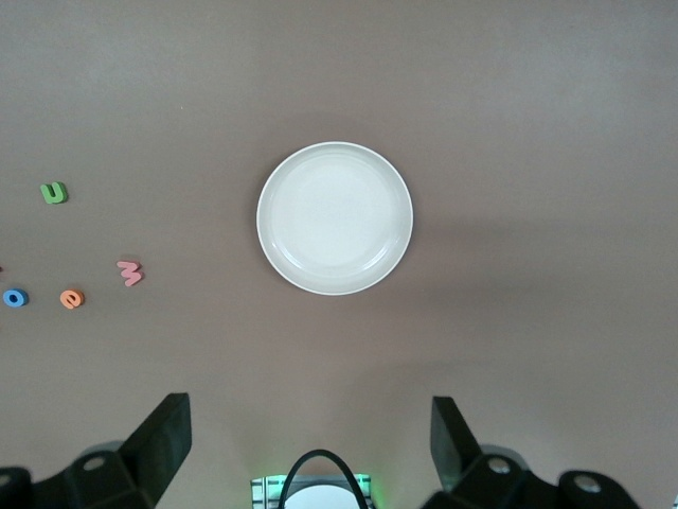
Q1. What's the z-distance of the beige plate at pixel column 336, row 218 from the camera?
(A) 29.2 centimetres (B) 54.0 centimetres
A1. (B)

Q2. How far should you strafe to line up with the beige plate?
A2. Right by 0.8 centimetres

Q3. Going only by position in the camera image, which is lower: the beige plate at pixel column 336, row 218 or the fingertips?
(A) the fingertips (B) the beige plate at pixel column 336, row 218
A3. (A)

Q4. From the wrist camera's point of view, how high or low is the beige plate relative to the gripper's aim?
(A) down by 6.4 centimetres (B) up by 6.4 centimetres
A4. (B)

